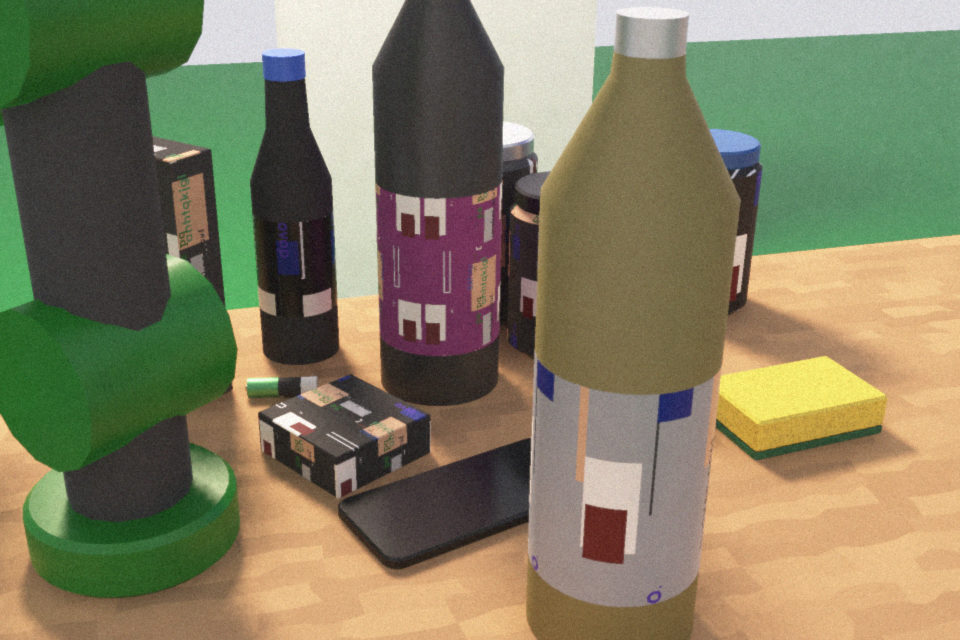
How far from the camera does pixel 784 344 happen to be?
89.8 cm

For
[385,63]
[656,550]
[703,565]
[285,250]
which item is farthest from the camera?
[285,250]

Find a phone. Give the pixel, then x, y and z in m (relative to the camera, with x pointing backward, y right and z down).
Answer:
(443, 506), at (-0.668, -0.022, 0.111)

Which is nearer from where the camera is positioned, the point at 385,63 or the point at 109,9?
the point at 109,9

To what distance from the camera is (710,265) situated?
1.552ft

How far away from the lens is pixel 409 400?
0.802 metres

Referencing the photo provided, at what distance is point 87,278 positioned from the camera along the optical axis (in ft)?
1.792

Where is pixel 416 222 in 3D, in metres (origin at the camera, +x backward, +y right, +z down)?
(-0.743, -0.042, -0.065)

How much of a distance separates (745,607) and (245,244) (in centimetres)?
251.2

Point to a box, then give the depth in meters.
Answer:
(344, 434), 0.701 meters

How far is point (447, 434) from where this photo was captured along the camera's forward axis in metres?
0.762

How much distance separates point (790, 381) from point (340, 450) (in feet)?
1.039

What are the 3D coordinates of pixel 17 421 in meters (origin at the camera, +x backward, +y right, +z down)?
(-0.586, -0.242, 0.053)

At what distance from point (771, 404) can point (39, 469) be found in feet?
1.571

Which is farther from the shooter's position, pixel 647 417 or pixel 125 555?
pixel 125 555

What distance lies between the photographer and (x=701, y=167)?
464 millimetres

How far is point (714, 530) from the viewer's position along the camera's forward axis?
2.174 ft

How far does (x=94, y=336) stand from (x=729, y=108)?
412.2 centimetres

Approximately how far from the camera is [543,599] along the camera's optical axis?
55.8 centimetres
